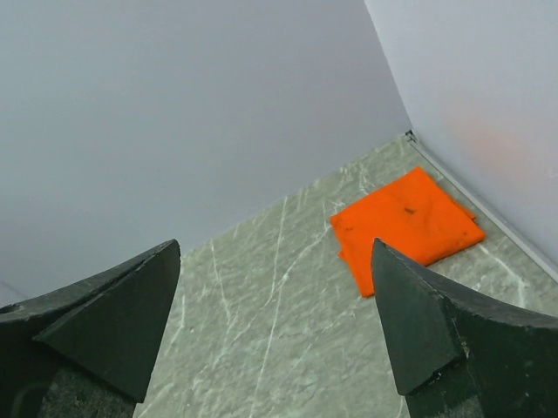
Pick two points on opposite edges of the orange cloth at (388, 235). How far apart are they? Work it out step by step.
Real size ~ 21.4 cm
Edge pixels: (343, 259), (454, 201)
Size in the image = sqrt((454 - 343)**2 + (259 - 201)**2) = 125 px
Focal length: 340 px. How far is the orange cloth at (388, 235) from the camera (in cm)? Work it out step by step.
Depth = focal length * real size / size in the image = 340 * 21.4 / 125 = 58.2 cm
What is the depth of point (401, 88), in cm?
75.8
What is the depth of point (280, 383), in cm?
52.8
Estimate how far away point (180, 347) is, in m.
0.701
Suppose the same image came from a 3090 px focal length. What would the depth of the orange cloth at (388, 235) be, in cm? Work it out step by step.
Depth = focal length * real size / size in the image = 3090 * 21.4 / 125 = 529.0 cm
